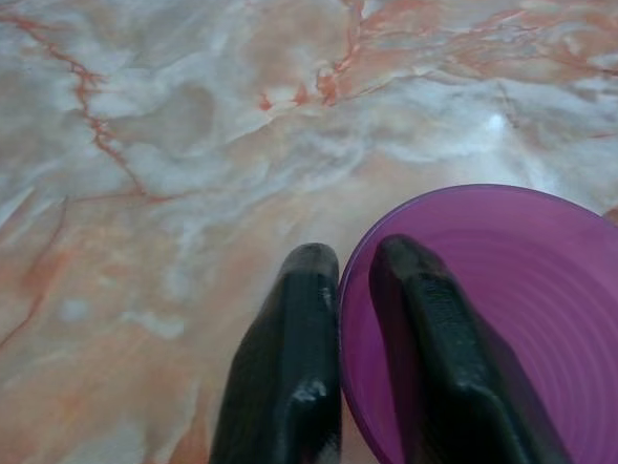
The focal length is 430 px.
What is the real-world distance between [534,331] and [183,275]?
0.483 feet

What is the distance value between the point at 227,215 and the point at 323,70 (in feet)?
0.420

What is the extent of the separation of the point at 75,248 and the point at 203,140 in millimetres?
91

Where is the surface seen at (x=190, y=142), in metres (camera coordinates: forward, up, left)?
(0.255, 0.053, 0.070)

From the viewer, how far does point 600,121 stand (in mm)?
230

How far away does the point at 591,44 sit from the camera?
10.66 inches

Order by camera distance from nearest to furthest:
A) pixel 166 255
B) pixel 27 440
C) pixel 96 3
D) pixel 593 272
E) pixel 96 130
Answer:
pixel 593 272 < pixel 27 440 < pixel 166 255 < pixel 96 130 < pixel 96 3

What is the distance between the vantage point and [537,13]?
0.298 meters

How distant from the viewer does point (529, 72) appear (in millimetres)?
260

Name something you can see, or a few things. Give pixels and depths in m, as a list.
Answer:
- purple cup [527,323]: 0.130 m

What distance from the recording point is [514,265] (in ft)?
0.430

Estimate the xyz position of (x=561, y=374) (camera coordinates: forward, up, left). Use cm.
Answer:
(12.3, -4.2, -7.4)

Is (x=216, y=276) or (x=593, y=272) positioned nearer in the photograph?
(x=593, y=272)

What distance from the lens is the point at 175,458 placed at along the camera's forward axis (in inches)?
6.14

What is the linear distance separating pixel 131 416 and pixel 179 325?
38mm

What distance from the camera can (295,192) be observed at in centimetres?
22.3

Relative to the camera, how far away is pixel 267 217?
0.216 m

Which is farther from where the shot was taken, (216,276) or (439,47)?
(439,47)
